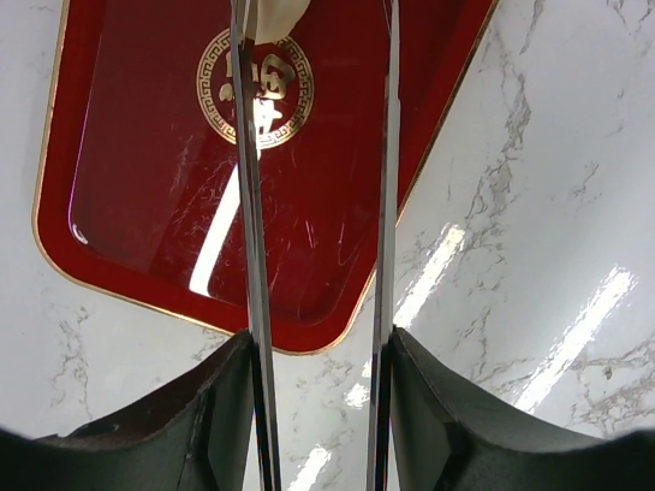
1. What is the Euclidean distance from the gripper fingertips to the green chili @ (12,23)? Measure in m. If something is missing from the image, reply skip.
skip
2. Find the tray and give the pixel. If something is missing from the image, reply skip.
(150,171)
